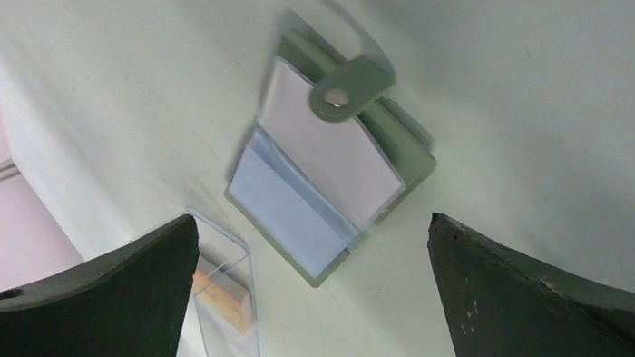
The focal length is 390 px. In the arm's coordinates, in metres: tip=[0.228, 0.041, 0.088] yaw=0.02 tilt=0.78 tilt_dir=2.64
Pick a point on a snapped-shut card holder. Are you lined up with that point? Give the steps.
Snapped-shut card holder: at (334, 163)
Going straight down, the gripper lands at: (404, 157)
Offset right in the image ≈ -0.045 m
Offset up in the image ≈ -0.018 m
Image right, in the arm's axes = (cos(yaw), sin(yaw)) = (cos(0.02), sin(0.02)) = (1.000, 0.020)
Image up, in the arm's axes = (-sin(yaw), cos(yaw)) = (-0.020, 1.000)
Move = offset right × image right + offset up × image up = -0.045 × (1.000, 0.020) + (-0.018) × (-0.020, 1.000) = (-0.045, -0.019) m
New position = tip + move = (0.228, 0.041) + (-0.045, -0.019) = (0.183, 0.022) m
Distance to move = √((-0.045)² + (-0.019)²) = 0.049 m
Lined up (within 0.02 m)? 0.049 ≥ 0.02, so no
